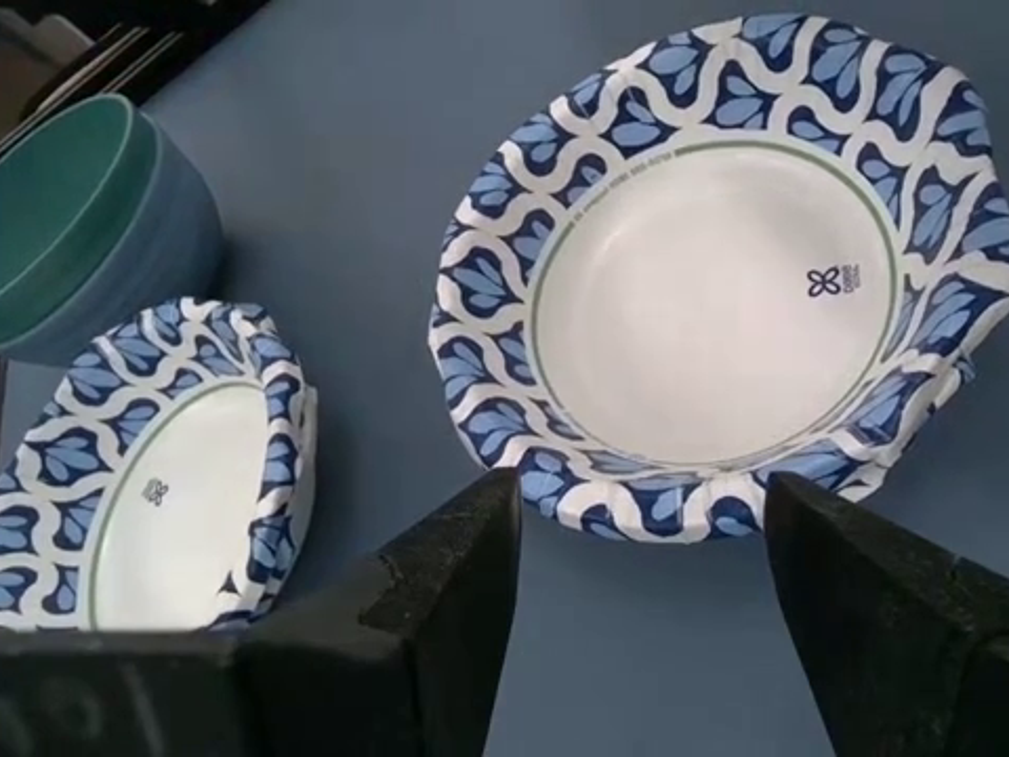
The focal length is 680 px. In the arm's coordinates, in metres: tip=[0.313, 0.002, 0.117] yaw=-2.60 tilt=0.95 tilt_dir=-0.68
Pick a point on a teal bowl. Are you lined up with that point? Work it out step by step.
Teal bowl: pixel (38, 221)
Spot straight below the gripper: (798, 627)
Offset right in the picture ≈ -0.381 m
Offset up in the picture ≈ 0.236 m
Picture right, in the arm's axes = (cos(yaw), sin(yaw)) = (cos(-2.60), sin(-2.60)) = (-0.857, -0.516)
Picture up, in the arm's axes = (-sin(yaw), cos(yaw)) = (0.516, -0.857)
Move = offset right × picture right + offset up × picture up = -0.381 × (-0.857, -0.516) + 0.236 × (0.516, -0.857) = (0.448, -0.006) m
New position = tip + move = (0.313, 0.002) + (0.448, -0.006) = (0.761, -0.004) m
Length of the move = √(0.448² + (-0.006)²) = 0.448 m
Lined up (within 0.02 m)? 0.448 ≥ 0.02, so no
